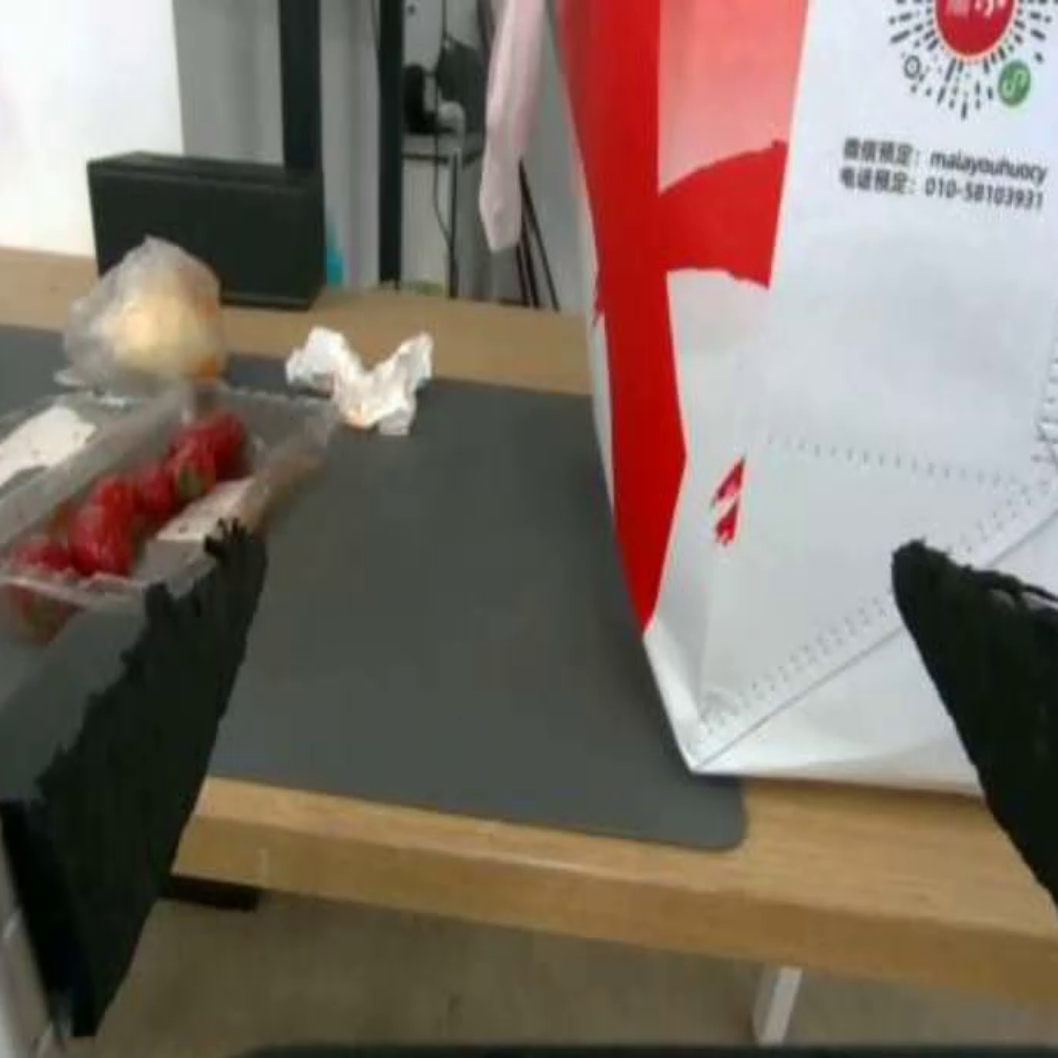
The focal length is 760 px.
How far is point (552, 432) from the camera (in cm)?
55.3
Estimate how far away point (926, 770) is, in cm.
26.6
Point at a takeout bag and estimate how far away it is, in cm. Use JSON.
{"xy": [921, 252], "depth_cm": 21.9}
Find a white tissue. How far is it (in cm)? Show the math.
Position in the image: (375, 398)
Edges: (286, 376), (423, 385)
Apparent size = sqrt((423 - 286)^2 + (385 - 376)^2) = 137 px
Real size ≈ 10.2 cm
Depth = focal length * real size / apparent size = 760 * 10.2 / 137 = 56.6 cm
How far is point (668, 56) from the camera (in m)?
0.23
